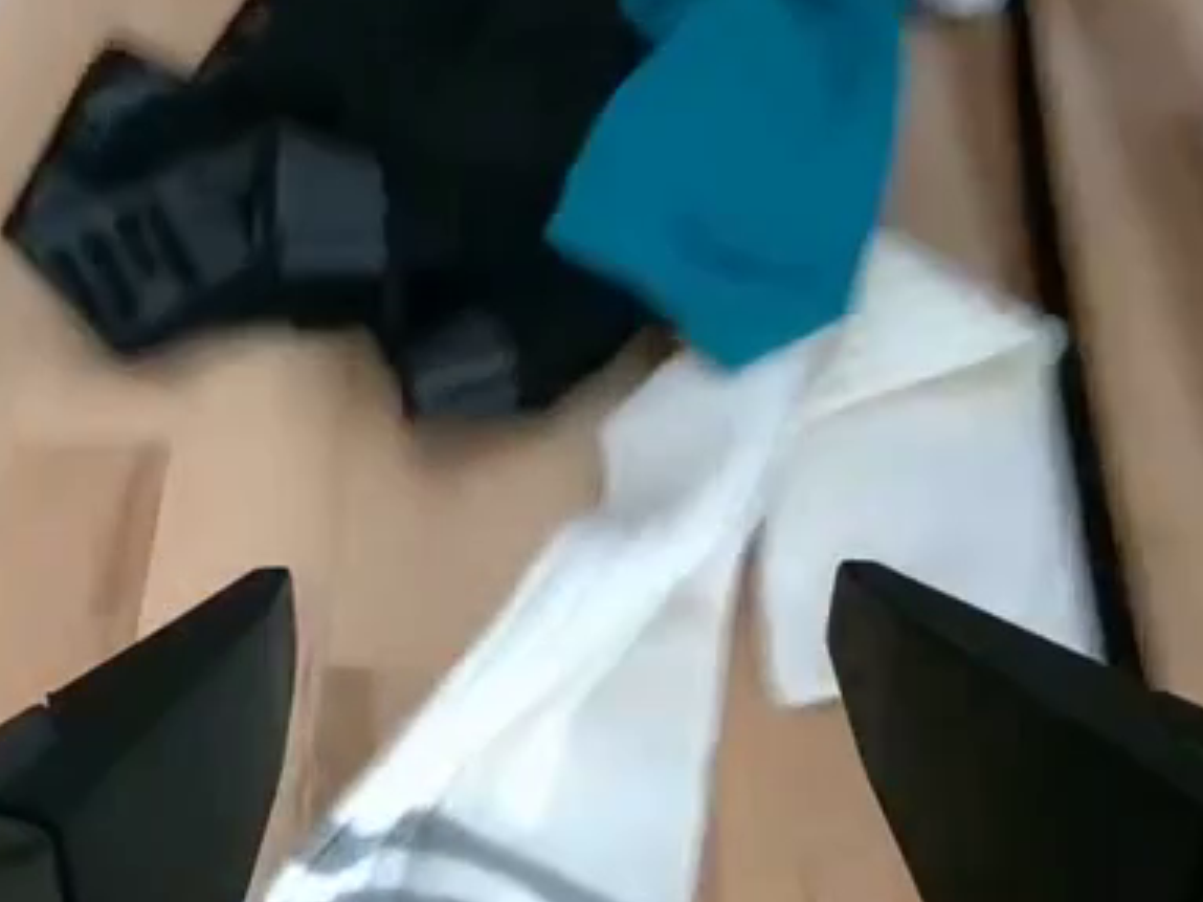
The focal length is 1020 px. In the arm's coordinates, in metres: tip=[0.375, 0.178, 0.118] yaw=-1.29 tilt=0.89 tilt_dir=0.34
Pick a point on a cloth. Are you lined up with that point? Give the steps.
Cloth: at (720, 209)
Going straight down, the gripper lands at: (569, 802)
Gap right in the picture ≈ 0.042 m
Gap up in the picture ≈ 0.132 m
Picture right, in the arm's axes = (cos(yaw), sin(yaw)) = (cos(-1.29), sin(-1.29)) = (0.277, -0.961)
Picture up, in the arm's axes = (-sin(yaw), cos(yaw)) = (0.961, 0.277)
Move = gap right * picture right + gap up * picture up = 0.042 * (0.277, -0.961) + 0.132 * (0.961, 0.277) = (0.138, -0.004) m
Target = tip + move = (0.375, 0.178) + (0.138, -0.004) = (0.513, 0.174) m
Distance to move = sqrt(0.138^2 + (-0.004)^2) = 0.138 m
Lined up (within 0.02 m)? 0.138 >= 0.02, so no
